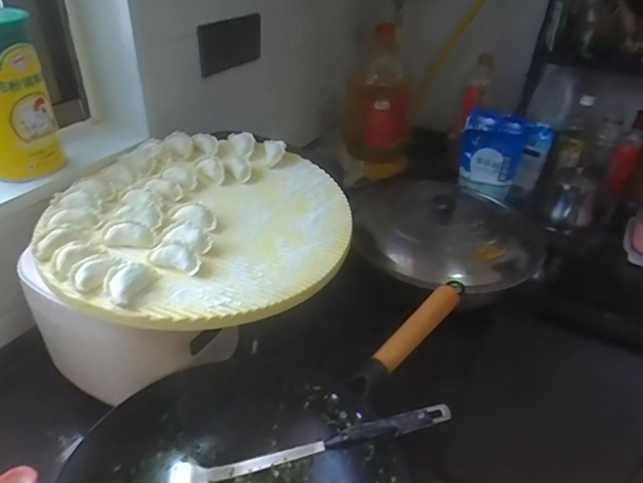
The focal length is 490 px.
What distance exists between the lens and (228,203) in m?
0.663

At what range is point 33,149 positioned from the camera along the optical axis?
663 millimetres

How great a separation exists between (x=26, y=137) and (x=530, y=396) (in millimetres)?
1027

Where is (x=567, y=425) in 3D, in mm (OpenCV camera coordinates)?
(521, 390, 1044)

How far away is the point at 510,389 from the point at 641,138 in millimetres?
641

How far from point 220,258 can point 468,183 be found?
0.653 m

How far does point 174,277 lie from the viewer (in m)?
0.553

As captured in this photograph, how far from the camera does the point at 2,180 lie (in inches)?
27.00

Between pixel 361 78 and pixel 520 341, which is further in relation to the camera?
pixel 361 78

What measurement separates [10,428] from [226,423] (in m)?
0.693

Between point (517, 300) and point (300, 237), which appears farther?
point (517, 300)

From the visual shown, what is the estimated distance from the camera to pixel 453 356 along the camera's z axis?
3.458 feet

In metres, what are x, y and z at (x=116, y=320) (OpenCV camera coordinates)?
(-0.213, 0.082, 0.512)

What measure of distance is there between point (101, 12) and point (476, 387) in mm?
1007

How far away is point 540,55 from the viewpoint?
123.4cm

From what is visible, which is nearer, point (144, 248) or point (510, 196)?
point (144, 248)

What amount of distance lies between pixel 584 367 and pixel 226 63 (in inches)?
34.40

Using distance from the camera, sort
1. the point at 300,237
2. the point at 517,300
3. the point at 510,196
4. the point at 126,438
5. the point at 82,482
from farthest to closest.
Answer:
the point at 510,196 > the point at 517,300 > the point at 300,237 > the point at 126,438 > the point at 82,482

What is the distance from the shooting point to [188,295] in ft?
1.746

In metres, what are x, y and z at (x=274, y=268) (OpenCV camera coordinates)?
(-0.056, 0.032, 0.589)

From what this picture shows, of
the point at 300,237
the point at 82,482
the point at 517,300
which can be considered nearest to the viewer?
the point at 82,482

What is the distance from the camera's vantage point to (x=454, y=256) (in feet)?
2.535

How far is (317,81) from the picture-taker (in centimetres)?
124.0
